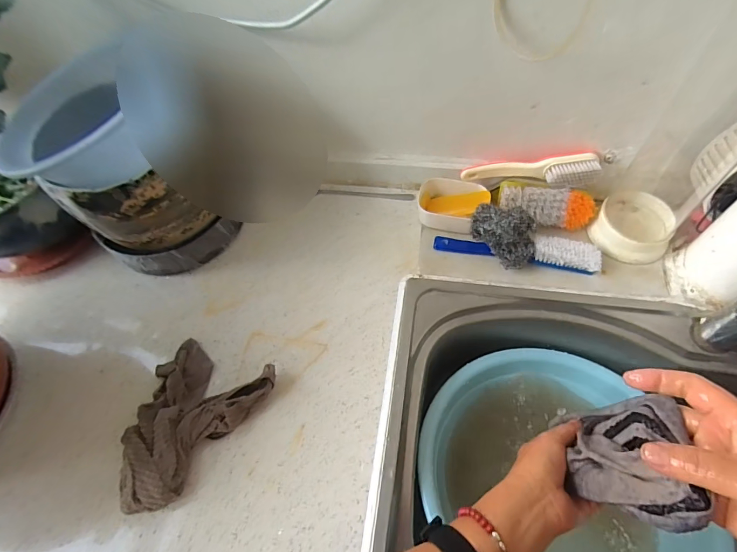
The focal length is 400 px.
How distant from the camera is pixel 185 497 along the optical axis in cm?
45.1

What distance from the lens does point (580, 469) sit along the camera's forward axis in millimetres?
348

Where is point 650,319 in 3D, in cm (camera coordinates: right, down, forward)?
(38.3, 5.9, 52.3)

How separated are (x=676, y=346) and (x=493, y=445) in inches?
11.05

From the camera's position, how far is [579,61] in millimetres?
478

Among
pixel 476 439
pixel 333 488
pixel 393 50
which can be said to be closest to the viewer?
pixel 333 488

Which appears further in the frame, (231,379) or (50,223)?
(50,223)

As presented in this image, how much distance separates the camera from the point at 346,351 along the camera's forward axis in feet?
1.74

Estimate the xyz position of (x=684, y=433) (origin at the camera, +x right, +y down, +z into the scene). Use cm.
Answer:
(22.3, 11.1, 26.8)

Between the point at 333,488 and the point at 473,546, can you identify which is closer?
the point at 473,546

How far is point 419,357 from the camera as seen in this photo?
0.52m

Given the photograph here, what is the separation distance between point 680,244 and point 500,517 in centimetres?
49.5

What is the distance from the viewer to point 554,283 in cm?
55.2

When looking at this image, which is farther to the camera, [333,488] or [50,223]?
[50,223]

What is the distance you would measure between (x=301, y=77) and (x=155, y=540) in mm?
585

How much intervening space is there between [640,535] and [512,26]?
25.54 inches

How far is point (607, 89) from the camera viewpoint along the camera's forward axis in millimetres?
496

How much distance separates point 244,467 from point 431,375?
0.26 meters

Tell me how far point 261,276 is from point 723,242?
0.61 m

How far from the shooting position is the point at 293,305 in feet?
1.87

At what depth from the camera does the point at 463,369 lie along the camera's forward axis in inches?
22.50

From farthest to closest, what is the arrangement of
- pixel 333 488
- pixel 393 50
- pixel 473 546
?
pixel 393 50 → pixel 333 488 → pixel 473 546

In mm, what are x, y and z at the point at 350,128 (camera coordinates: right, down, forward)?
(-27, -226, 617)
